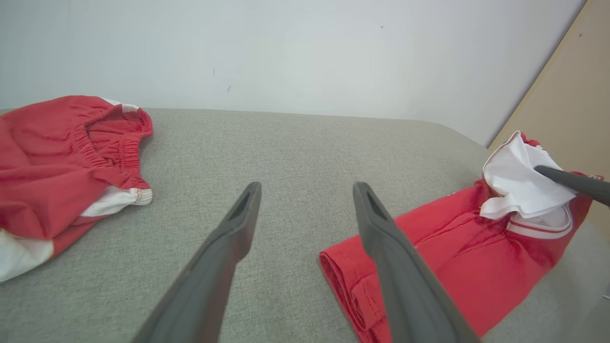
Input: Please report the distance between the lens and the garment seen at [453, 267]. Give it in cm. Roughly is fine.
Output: Roughly 24 centimetres
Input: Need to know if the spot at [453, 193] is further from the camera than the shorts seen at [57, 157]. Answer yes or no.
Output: Yes
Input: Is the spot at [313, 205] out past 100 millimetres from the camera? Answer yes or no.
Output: Yes
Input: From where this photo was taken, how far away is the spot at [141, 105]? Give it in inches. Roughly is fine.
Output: Roughly 18 inches
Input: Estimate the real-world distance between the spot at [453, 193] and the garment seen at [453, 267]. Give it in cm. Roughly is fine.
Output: Roughly 12 centimetres
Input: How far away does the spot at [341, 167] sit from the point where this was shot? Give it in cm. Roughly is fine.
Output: Roughly 32 centimetres
